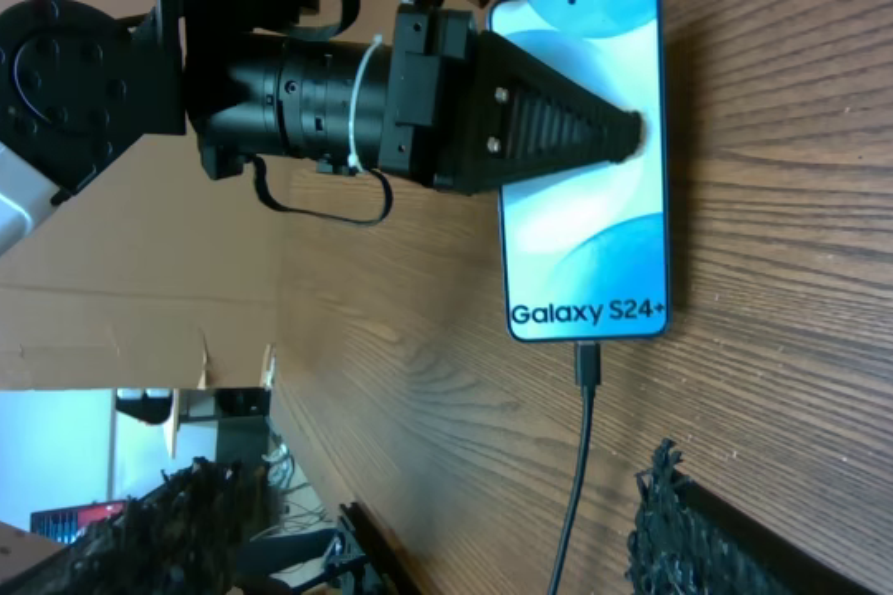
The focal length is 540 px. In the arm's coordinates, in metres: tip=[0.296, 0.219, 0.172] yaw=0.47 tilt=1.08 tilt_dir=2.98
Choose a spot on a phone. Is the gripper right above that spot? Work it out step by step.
Phone: at (582, 215)
Going straight down, the gripper lands at: (868, 425)
Gap right in the image ≈ -0.081 m
Gap up in the image ≈ 0.087 m
Image right, in the arm's axes = (cos(yaw), sin(yaw)) = (cos(0.47), sin(0.47)) = (0.892, 0.453)
Image up, in the arm's axes = (-sin(yaw), cos(yaw)) = (-0.453, 0.892)
Move = gap right × image right + gap up × image up = -0.081 × (0.892, 0.453) + 0.087 × (-0.453, 0.892) = (-0.112, 0.041) m
New position = tip + move = (0.296, 0.219) + (-0.112, 0.041) = (0.184, 0.260) m
Length of the move = √((-0.112)² + 0.041²) = 0.119 m
Lined up (within 0.02 m)? 0.119 ≥ 0.02, so no
